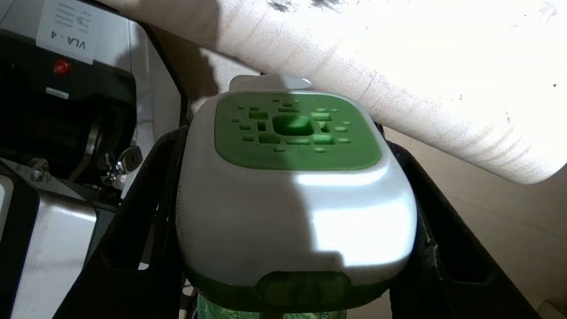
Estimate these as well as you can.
Q1. What's the distance to the spot at pixel (92, 29) from the camera position?
A1. About 72.9 cm.

Q2. In this photo, does the spot at pixel (213, 134) lie less than 20 cm from the point the shot was taken from? Return a boolean.
A2. True

Q3. Camera-to-spot at pixel (405, 204) range?
A3. About 8.5 cm.

